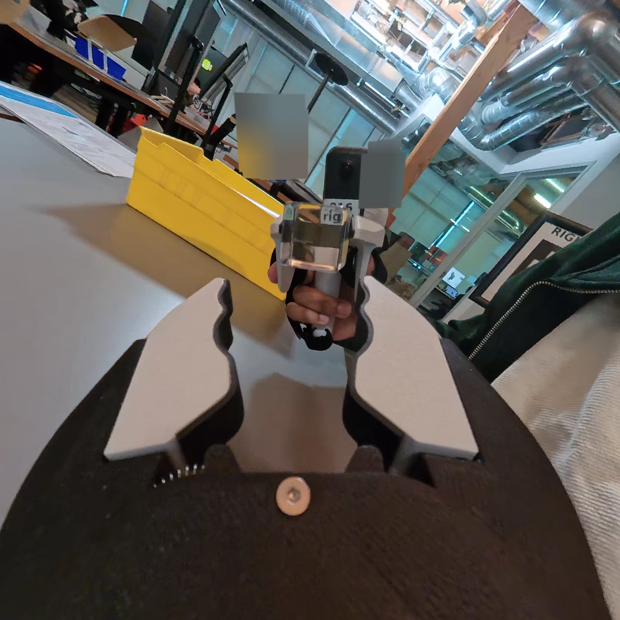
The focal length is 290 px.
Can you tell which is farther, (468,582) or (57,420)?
(57,420)

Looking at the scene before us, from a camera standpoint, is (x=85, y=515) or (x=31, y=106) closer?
(x=85, y=515)

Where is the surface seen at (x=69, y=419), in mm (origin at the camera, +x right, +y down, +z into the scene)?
(-57, 25, 66)

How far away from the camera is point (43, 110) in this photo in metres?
0.488

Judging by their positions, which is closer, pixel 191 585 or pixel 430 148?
pixel 191 585

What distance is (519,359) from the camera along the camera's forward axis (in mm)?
310

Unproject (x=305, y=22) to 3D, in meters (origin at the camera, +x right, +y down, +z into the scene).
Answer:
(-0.086, -4.380, 4.210)

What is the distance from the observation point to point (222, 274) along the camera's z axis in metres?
0.396

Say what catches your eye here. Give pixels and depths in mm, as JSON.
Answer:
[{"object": "dark green zipped jacket", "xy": [566, 277], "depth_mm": 284}, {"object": "yellow bin", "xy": [193, 203], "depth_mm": 379}, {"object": "table", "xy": [49, 273], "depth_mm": 209}]

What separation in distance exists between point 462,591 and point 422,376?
0.144 feet

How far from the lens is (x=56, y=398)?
0.147m

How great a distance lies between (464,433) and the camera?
6.6 centimetres

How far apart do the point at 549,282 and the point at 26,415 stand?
429 mm

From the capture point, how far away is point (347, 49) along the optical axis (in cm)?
425.5

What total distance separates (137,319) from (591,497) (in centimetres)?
36.3

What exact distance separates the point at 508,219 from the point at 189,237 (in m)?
4.885

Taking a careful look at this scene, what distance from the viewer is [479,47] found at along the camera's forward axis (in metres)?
3.003

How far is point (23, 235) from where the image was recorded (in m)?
0.223
